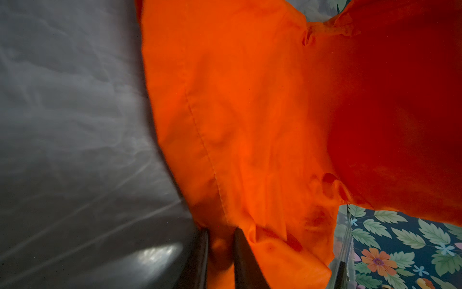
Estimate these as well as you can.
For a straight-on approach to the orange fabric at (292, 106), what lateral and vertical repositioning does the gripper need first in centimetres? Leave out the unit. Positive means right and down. [8.0, -4.5]
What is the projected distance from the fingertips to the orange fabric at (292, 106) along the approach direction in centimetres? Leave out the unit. 11.3
